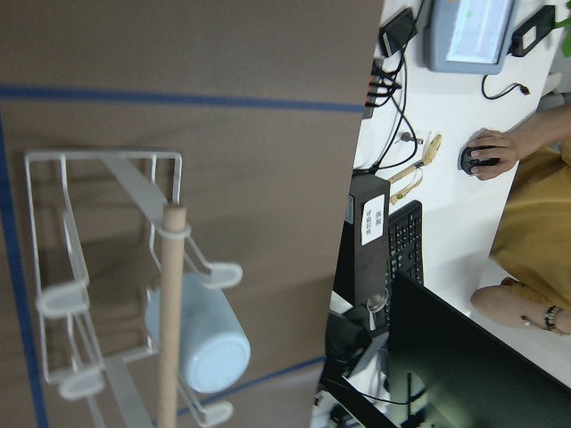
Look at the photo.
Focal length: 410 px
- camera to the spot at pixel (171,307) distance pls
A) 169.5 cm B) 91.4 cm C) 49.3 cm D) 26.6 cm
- D
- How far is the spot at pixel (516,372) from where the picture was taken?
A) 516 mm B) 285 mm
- A
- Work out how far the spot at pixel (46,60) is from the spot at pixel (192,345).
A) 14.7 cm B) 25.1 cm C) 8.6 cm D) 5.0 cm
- B
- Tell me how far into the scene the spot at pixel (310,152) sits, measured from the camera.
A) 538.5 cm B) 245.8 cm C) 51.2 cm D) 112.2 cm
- C
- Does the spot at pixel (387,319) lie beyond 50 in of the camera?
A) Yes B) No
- B
